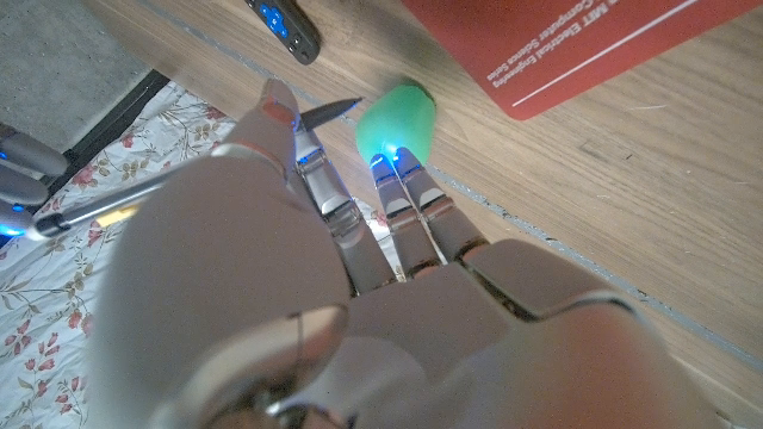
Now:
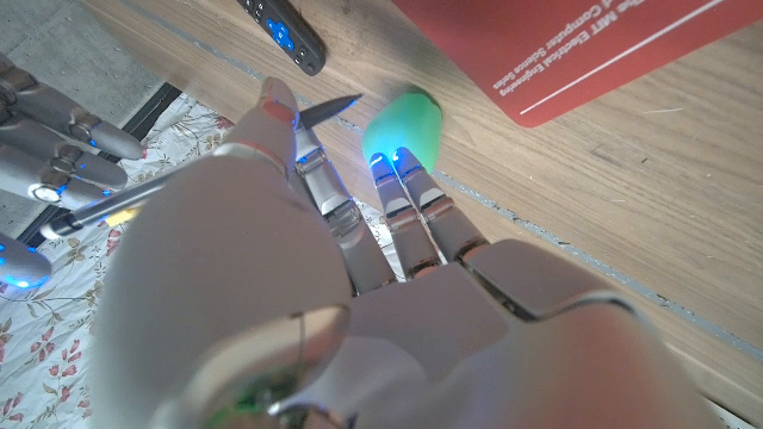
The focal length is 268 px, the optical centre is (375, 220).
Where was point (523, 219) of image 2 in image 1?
[513, 215]
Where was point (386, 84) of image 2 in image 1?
[380, 75]
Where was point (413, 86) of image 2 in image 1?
[407, 78]
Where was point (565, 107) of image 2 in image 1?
[556, 100]
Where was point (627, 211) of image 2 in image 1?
[612, 207]
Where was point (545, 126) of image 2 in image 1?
[536, 121]
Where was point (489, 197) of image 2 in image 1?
[480, 192]
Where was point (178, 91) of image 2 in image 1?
[166, 79]
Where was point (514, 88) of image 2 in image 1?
[507, 80]
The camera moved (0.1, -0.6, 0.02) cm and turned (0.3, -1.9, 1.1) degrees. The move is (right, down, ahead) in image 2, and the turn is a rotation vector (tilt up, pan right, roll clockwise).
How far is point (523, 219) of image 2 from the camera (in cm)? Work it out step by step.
In image 1: (513, 215)
Lens distortion: small
With the camera's turn undone = (513, 215) rotated by (-0.3, 1.9, -1.1) degrees = (524, 214)
Parallax in y = 214 - 219 = -5 px, too small to triangulate
Estimated depth ≈ 31.5 cm
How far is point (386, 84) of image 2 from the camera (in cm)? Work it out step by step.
In image 1: (380, 75)
Lens distortion: small, but non-square pixels can throw off triangulation
Estimated depth ≈ 25.5 cm
